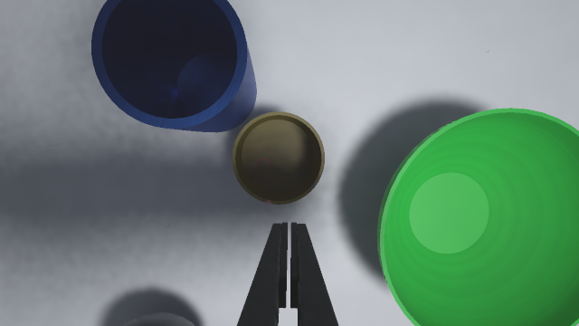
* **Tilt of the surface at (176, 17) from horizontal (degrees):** 90 degrees
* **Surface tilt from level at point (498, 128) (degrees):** 59 degrees
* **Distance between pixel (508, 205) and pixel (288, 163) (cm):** 13 centimetres
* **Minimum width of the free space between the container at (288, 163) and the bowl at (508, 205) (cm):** 3 centimetres
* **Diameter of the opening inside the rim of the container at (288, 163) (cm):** 4 centimetres
